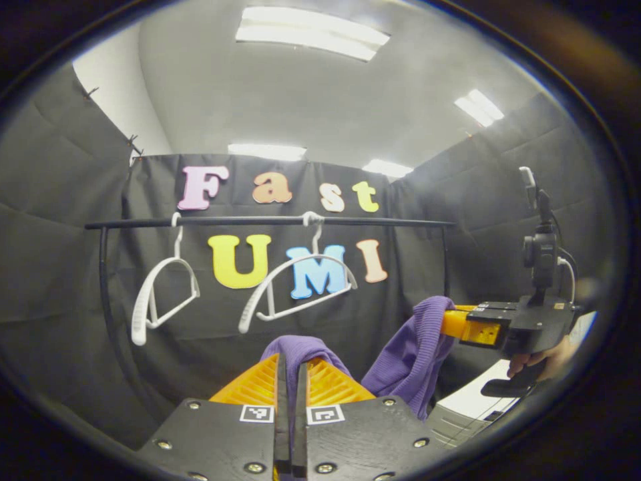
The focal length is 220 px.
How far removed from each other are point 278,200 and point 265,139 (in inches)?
78.32

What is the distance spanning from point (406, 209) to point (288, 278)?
100.3 cm

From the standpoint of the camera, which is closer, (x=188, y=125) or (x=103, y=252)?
(x=103, y=252)

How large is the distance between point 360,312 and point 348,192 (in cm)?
89.9

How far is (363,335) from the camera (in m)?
1.15

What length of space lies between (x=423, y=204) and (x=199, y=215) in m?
1.37

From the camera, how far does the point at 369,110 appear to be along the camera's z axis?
2171 mm

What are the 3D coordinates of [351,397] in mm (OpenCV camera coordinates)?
(19, 82, 74)

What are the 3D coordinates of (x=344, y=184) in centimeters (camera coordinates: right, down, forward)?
(17.8, -45.5, 147.8)

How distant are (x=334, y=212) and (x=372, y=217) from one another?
0.31 meters

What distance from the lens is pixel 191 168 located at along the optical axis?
1.02m

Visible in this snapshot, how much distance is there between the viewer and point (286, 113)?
2.12 meters

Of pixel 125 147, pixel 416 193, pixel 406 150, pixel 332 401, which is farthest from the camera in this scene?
pixel 406 150

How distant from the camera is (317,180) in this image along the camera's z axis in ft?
4.57

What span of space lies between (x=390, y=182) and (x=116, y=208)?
76.74 inches

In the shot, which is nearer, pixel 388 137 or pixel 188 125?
pixel 188 125

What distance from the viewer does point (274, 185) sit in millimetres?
1245

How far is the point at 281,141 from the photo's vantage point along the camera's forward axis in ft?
8.96

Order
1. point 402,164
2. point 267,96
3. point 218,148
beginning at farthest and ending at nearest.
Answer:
point 402,164
point 218,148
point 267,96

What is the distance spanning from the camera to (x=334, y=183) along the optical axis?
1.45m

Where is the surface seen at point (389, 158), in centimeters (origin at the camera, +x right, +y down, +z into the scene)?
(130.7, -166.8, 350.4)

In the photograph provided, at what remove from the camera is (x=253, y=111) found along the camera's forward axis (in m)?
1.97
